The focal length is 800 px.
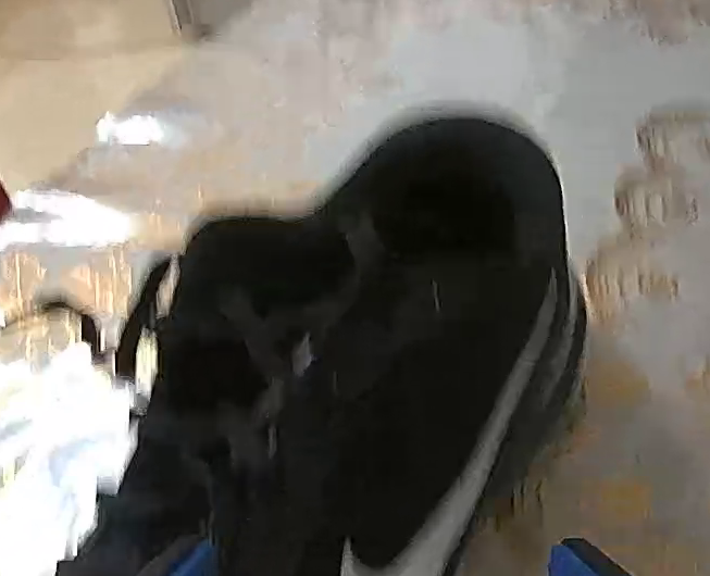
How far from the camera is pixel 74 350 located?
376 millimetres

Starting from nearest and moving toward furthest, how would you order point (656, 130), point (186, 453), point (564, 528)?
1. point (186, 453)
2. point (564, 528)
3. point (656, 130)

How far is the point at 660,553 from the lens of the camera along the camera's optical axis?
0.26 meters

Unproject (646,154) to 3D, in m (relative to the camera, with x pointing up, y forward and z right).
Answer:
(0.074, 0.417, 0.157)

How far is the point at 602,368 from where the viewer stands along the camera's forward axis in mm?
318

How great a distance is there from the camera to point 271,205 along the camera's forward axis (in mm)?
433

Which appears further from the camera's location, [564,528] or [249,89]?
[249,89]

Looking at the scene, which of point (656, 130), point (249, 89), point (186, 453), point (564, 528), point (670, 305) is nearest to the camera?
point (186, 453)

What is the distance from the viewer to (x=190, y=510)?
0.636 ft

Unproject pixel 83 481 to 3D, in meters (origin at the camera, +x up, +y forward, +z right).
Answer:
(-0.079, 0.318, -0.114)

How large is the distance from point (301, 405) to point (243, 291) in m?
0.04

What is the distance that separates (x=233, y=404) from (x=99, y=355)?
0.19 meters

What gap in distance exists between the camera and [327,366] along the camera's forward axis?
19.8 centimetres

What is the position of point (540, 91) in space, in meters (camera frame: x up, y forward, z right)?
(0.121, 0.477, 0.112)

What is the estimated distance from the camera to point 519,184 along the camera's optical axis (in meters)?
0.25

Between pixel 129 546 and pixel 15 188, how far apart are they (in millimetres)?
1947

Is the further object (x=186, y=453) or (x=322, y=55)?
(x=322, y=55)

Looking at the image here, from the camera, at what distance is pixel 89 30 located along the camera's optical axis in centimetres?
260.6

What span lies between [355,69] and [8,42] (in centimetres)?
263.9

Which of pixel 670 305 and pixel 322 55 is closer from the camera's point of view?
pixel 670 305

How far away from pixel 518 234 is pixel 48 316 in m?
0.26

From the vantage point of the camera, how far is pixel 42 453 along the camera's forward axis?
332mm

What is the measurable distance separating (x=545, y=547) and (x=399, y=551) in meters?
0.09
